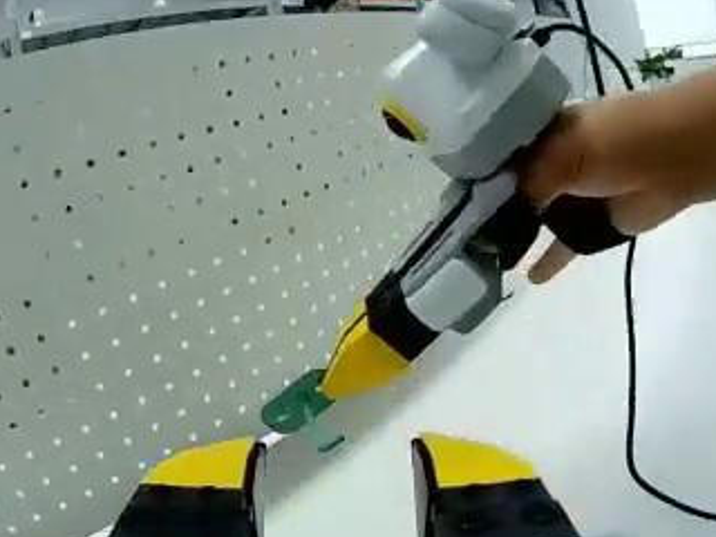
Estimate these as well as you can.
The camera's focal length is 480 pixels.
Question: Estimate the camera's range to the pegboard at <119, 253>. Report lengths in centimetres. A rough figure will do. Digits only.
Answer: 31

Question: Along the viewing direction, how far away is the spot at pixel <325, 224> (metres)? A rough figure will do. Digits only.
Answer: 0.44

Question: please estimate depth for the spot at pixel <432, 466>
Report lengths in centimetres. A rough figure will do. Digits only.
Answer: 9

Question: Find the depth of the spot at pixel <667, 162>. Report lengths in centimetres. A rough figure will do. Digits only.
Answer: 17

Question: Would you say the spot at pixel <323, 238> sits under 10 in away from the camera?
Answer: No

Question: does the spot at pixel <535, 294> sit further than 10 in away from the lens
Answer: Yes

